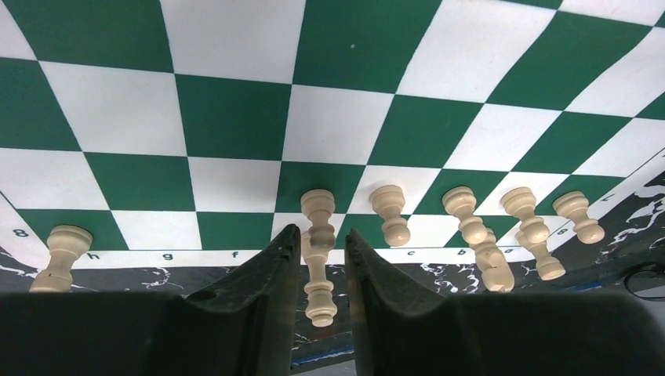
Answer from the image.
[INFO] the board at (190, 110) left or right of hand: Left
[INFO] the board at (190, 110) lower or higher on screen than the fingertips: Higher
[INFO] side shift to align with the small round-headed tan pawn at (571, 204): 14 cm right
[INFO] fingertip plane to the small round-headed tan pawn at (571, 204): 3 cm
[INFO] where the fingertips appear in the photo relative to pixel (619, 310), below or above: Above
